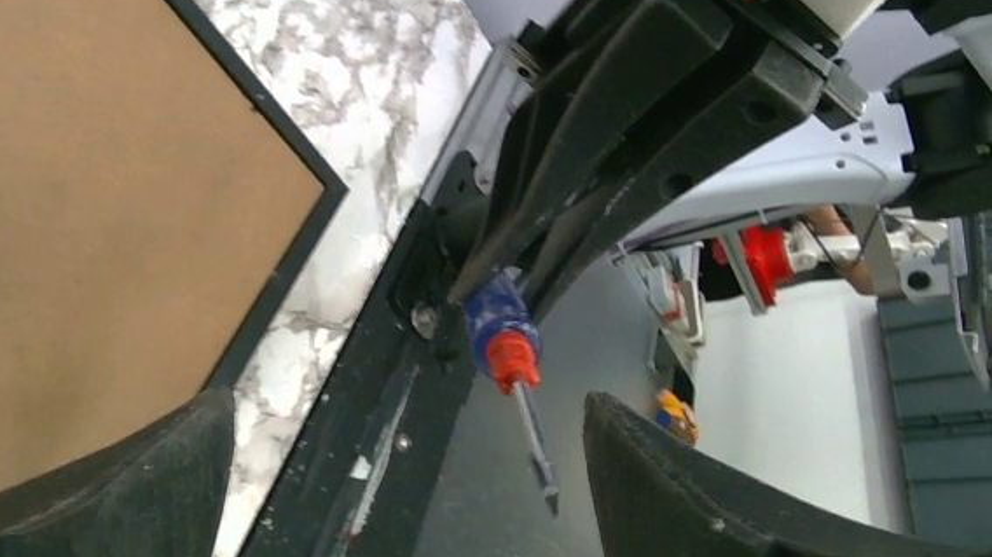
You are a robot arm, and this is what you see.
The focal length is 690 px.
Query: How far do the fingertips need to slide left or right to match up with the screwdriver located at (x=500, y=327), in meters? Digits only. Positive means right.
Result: +0.025
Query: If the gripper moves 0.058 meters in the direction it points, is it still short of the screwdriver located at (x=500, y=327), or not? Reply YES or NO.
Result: NO
